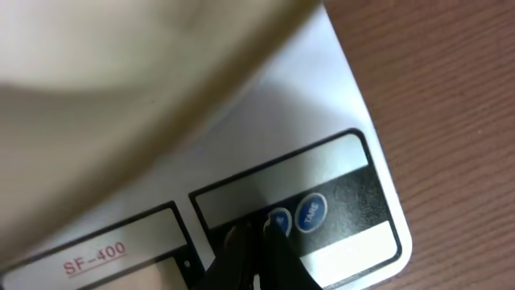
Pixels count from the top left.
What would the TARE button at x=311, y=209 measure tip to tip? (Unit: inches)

~0.6 inches.

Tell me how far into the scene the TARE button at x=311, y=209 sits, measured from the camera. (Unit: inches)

~3.8 inches.

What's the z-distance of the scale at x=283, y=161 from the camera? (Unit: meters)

~0.095 meters.

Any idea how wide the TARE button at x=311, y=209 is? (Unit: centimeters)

~1.1 centimeters.

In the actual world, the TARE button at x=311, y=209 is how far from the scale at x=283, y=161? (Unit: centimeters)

~2.1 centimeters.

